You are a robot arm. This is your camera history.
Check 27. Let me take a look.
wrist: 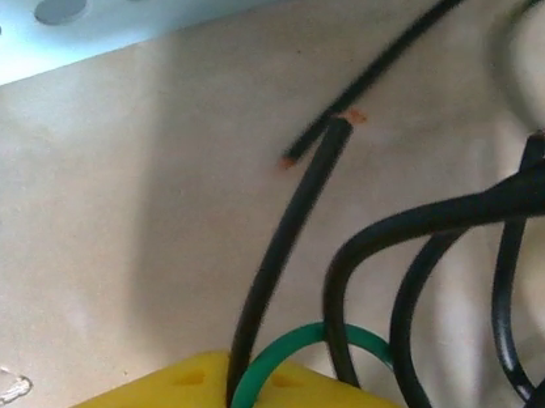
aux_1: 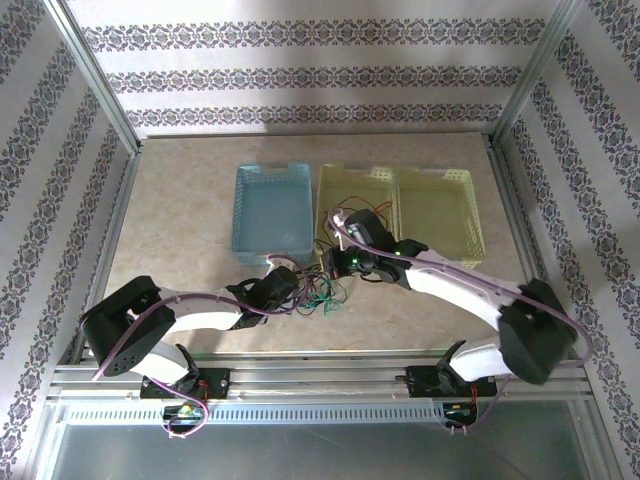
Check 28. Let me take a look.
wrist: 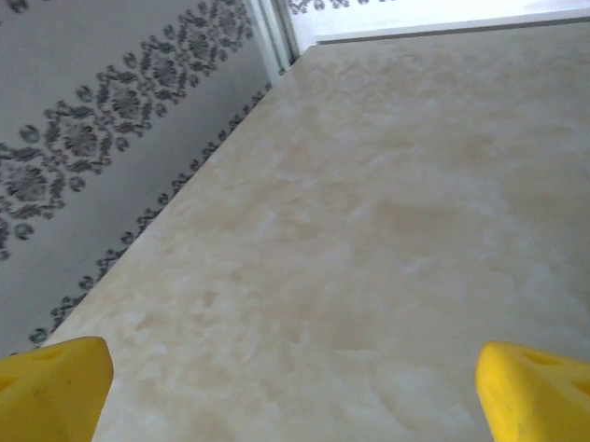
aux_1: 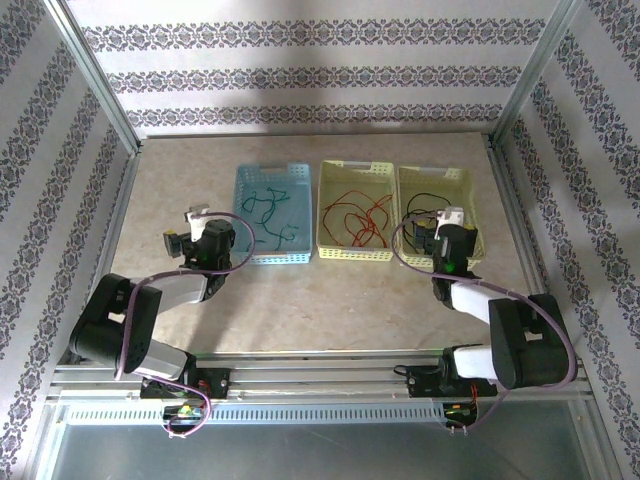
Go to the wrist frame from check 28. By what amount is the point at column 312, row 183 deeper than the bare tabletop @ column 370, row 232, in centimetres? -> 5.2 cm
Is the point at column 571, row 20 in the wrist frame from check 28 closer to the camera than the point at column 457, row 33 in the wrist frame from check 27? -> No
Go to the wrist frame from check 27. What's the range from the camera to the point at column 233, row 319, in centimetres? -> 9.8 cm
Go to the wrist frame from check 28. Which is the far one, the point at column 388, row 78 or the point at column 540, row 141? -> The point at column 388, row 78
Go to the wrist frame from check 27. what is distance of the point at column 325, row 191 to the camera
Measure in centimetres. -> 10.5 cm
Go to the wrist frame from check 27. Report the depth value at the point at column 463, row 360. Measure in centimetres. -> 10.2 cm
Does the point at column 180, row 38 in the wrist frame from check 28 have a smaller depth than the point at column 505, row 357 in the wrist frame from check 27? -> No
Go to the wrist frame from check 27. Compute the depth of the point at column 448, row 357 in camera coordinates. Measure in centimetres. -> 10.2 cm
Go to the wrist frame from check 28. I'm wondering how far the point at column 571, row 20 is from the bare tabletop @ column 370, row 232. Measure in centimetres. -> 30.9 cm
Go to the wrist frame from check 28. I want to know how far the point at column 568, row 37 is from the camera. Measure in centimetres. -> 33.2 cm
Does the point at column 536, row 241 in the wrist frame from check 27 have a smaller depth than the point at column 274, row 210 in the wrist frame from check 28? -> Yes
